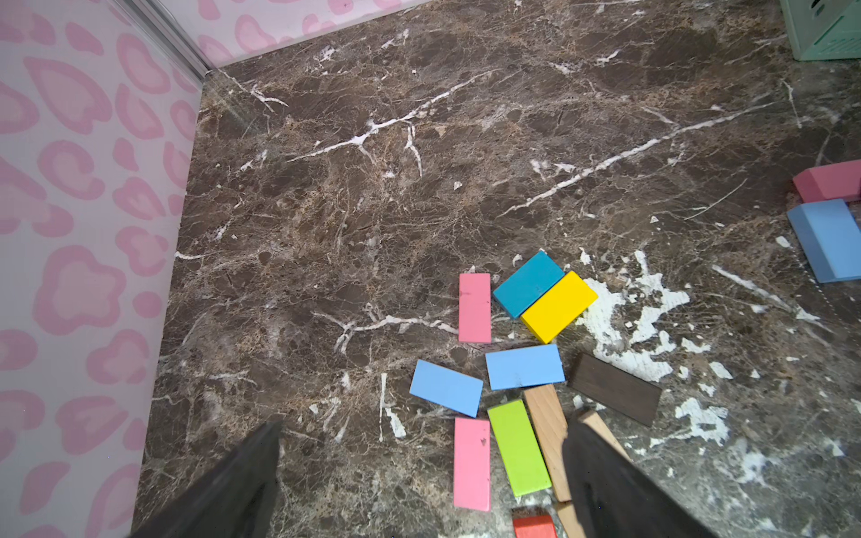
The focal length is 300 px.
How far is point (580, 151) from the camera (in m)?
0.317
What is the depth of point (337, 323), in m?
0.316
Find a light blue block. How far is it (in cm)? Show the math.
Pixel: (527, 366)
Opposite edges: (488, 372), (561, 362)
Size in pixels = √((561 - 488)² + (372 - 362)²) = 74 px
True size ≈ 6.0 cm
Distance from the camera = focal length · true size / size in pixels = 300 · 6.0 / 74 = 24.3 cm
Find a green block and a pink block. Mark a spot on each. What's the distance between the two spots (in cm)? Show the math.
Green block: at (509, 421), depth ≈ 24.4 cm
Pink block: at (471, 428), depth ≈ 24.8 cm
Gap across the image ≈ 3.2 cm
Depth gap = 24.8 - 24.4 = 0.4 cm
Distance = √(gap across the image² + depth gap²) = √(3.2² + 0.4²) = 3.2 cm
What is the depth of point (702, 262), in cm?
26.4
